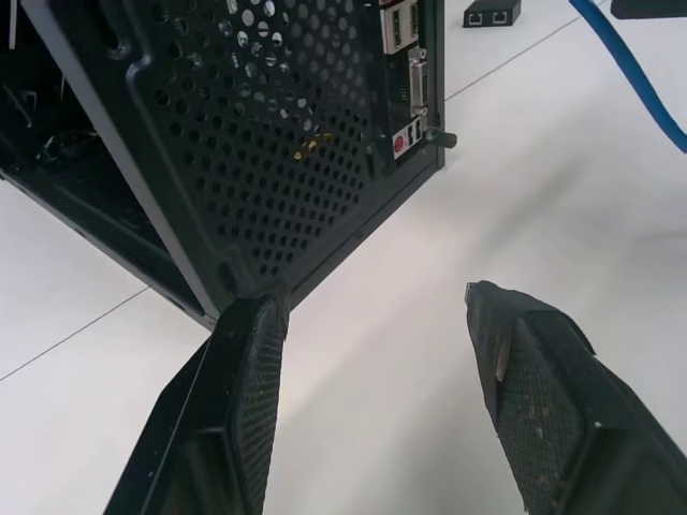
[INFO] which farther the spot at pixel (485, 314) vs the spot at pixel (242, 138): spot at pixel (242, 138)
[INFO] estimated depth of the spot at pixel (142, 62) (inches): 4.9
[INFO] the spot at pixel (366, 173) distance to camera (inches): 9.0
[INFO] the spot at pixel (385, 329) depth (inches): 8.0
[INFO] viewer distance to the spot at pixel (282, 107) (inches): 6.7
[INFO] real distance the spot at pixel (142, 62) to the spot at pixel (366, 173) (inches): 5.1
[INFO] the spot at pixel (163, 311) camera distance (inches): 9.5
